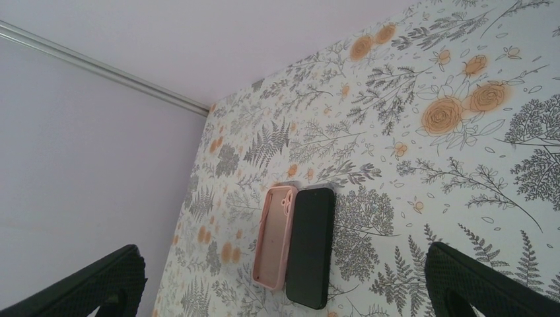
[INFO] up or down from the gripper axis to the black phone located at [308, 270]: Down.
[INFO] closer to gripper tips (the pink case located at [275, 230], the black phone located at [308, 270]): The black phone.
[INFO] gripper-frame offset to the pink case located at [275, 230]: Left 1.9 cm, down 21.8 cm, forward 28.3 cm.
